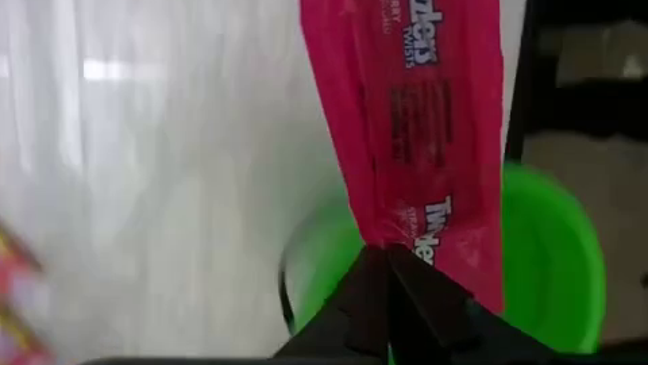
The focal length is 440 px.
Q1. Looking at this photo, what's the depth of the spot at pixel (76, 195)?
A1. Around 27.0 centimetres.

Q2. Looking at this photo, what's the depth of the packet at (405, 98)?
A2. Around 10.5 centimetres.

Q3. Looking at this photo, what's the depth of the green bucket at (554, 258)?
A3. Around 23.3 centimetres.

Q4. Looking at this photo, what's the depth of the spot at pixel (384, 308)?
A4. Around 7.1 centimetres.

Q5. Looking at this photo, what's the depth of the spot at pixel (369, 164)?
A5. Around 10.7 centimetres.

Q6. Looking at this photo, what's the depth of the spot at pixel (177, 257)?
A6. Around 29.4 centimetres.

